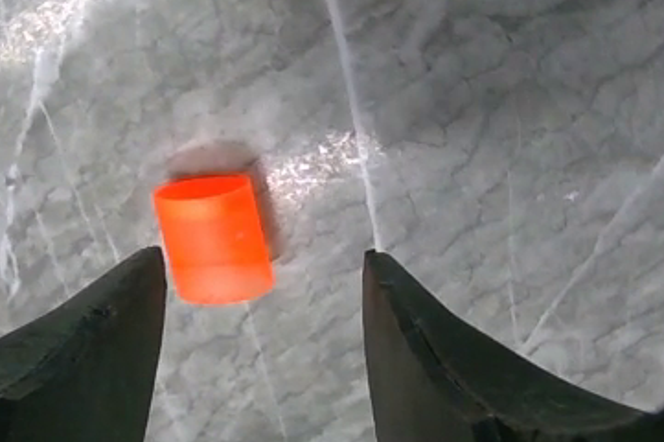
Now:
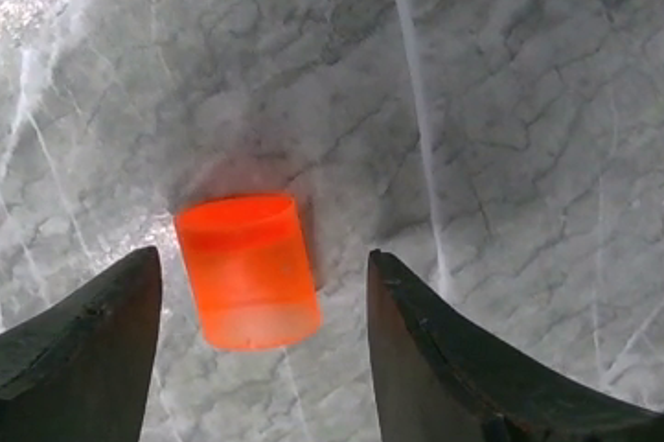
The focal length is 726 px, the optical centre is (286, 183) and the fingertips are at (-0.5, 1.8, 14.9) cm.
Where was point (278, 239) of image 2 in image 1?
[239, 212]
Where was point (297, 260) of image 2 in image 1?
[254, 231]
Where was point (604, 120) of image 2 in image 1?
[509, 124]
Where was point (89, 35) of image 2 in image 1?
[87, 41]
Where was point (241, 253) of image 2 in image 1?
[209, 222]
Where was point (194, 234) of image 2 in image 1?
[169, 205]
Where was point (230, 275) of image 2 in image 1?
[200, 240]
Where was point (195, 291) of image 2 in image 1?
[170, 252]
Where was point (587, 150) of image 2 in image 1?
[496, 149]
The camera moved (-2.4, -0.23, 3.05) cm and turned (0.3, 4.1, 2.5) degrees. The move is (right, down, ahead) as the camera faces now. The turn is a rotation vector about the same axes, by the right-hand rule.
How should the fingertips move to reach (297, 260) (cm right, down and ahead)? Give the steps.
In image 1: (254, 231)
Lens distortion: small
With the camera's turn undone = (254, 231) rotated by (-0.3, -4.1, -2.5) degrees = (204, 238)
Shift in x = 204 - 297 = -93 px
Pixels from centre = 204 - 286 = -82 px
Depth = (focal length * move right - pixels from centre * move ahead) / shift = (726 * (-2.4) - (-82) * 3.05) / (-93) = (-1742.4 - (-250.1)) / (-93) = -1492.3 / (-93) = 16.0 cm
Right of the camera = (x - centre x) * depth / focal length = (297 - 286) * 16.0 / 726 = 0.2 cm
Down from the camera = (y - centre y) * depth / focal length = (260 - 183) * 16.0 / 726 = 1.7 cm
From the fingertips = (right, down, depth) - fingertips = (0.2, 1.7, 16.0) - (-0.5, 1.8, 14.9) = (0.7, -0.1, 1.1) cm
Would closing now pinch that exact spot? maybe
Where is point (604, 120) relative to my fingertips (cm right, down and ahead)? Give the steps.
In image 1: (509, 124)
Lens distortion: small
With the camera's turn undone = (509, 124) rotated by (-0.3, -4.1, -2.5) degrees = (451, 121)
Shift in x = 451 - 604 = -153 px
Pixels from centre = 451 - 286 = 165 px
Depth = (focal length * move right - pixels from centre * move ahead) / shift = (726 * (-2.4) - 165 * 3.05) / (-153) = (-1742.4 - 503.25) / (-153) = -2245.65 / (-153) = 14.7 cm
Right of the camera = (x - centre x) * depth / focal length = (604 - 286) * 14.7 / 726 = 6.4 cm
Down from the camera = (y - centre y) * depth / focal length = (120 - 183) * 14.7 / 726 = -1.3 cm
From the fingertips = (right, down, depth) - fingertips = (6.4, -1.3, 14.7) - (-0.5, 1.8, 14.9) = (6.9, -3.1, -0.2) cm
Would closing now pinch that exact spot? no
